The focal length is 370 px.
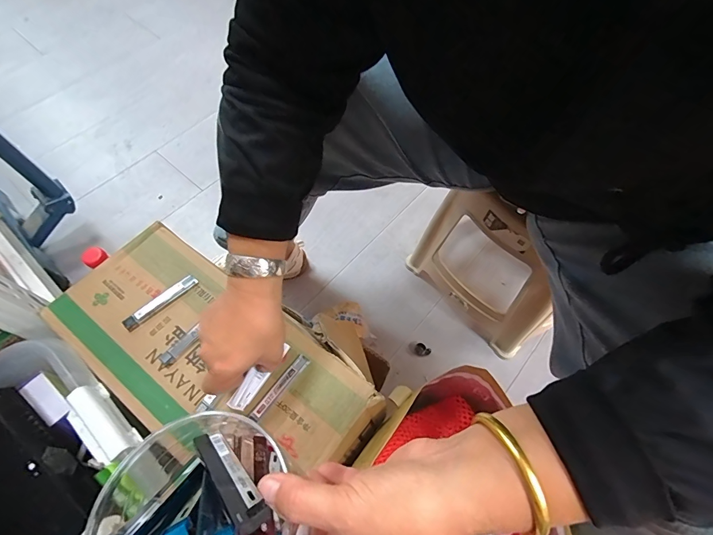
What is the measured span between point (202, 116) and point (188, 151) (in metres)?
0.132

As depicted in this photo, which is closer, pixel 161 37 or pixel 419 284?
pixel 419 284

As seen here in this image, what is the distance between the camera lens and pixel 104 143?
1.025m

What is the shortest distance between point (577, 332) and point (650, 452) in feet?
0.606

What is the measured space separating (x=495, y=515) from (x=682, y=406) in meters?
0.109

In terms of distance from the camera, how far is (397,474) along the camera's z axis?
0.207 metres

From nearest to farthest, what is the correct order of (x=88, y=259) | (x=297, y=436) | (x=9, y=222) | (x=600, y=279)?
(x=600, y=279), (x=297, y=436), (x=88, y=259), (x=9, y=222)

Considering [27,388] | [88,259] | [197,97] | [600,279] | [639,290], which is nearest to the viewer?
[639,290]

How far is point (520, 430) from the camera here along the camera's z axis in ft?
0.701

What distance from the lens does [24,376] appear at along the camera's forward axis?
44.1 cm

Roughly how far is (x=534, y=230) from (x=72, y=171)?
43.21 inches

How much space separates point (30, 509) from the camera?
13.84 inches

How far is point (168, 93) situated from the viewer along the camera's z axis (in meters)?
1.112

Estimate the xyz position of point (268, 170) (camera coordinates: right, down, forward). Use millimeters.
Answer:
(-74, -81, 310)

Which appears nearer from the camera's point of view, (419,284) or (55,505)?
(55,505)

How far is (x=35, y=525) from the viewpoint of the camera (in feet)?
1.144

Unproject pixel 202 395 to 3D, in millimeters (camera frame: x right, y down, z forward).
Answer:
(-175, 146, 421)

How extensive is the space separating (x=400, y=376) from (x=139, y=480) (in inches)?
17.73

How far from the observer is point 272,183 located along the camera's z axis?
0.318 m

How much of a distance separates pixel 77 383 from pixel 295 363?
0.796 feet

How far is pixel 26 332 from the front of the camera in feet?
1.558

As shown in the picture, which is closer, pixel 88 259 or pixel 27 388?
pixel 27 388

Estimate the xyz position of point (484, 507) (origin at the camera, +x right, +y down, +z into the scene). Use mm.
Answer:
(67, 126, 194)
